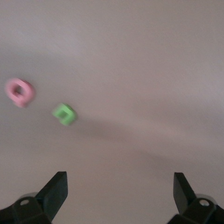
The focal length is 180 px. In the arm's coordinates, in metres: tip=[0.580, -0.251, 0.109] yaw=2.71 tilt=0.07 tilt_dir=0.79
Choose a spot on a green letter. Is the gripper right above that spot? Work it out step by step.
Green letter: at (64, 114)
Going straight down, the gripper lands at: (126, 142)
Error right in the picture: about -0.091 m
Error up in the picture: about 0.046 m
Picture right, in the arm's axes = (cos(yaw), sin(yaw)) = (cos(2.71), sin(2.71)) = (-0.908, 0.418)
Picture up, in the arm's axes = (-sin(yaw), cos(yaw)) = (-0.418, -0.908)
Move = error right * picture right + error up * picture up = -0.091 * (-0.908, 0.418) + 0.046 * (-0.418, -0.908) = (0.063, -0.080) m
Goal = tip + move = (0.580, -0.251) + (0.063, -0.080) = (0.643, -0.331) m
Length of the move = sqrt(0.063^2 + (-0.080)^2) = 0.102 m
Lined up (within 0.02 m)? 0.102 >= 0.02, so no
